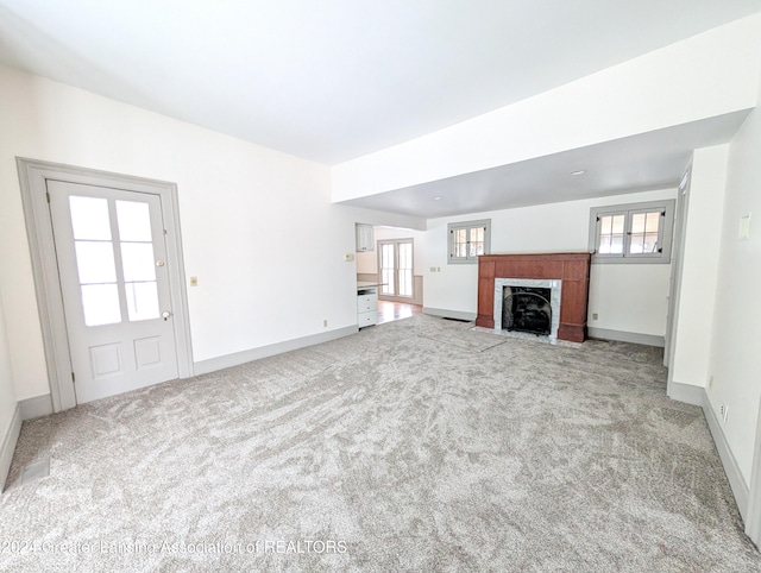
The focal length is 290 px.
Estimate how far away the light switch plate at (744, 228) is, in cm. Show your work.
Opposite edges: (745, 214), (742, 239)
Physical size ≈ 16.9 cm
Size in pixels = √((745 - 742)² + (239 - 214)²) = 25 px
Depth = focal length × physical size / size in pixels = 290 × 16.9 / 25 = 196.0 cm
